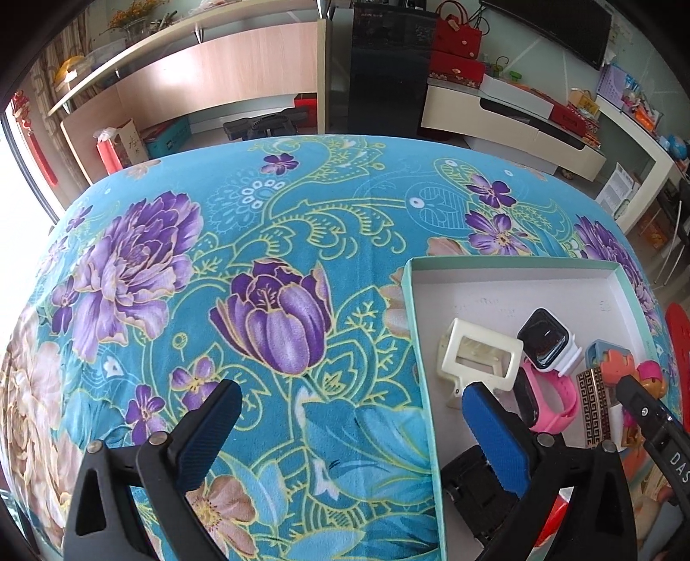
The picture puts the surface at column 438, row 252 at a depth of 216 mm.
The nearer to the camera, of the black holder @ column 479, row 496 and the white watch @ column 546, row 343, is the black holder.
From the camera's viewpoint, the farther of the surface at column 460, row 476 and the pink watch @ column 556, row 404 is the pink watch @ column 556, row 404.
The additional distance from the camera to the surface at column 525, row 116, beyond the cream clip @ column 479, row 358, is 721 mm.
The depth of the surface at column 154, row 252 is 209 mm.
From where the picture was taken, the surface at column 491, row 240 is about 227 mm away.
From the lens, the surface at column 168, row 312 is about 179 mm away.
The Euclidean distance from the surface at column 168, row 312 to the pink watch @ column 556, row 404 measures 318 mm.
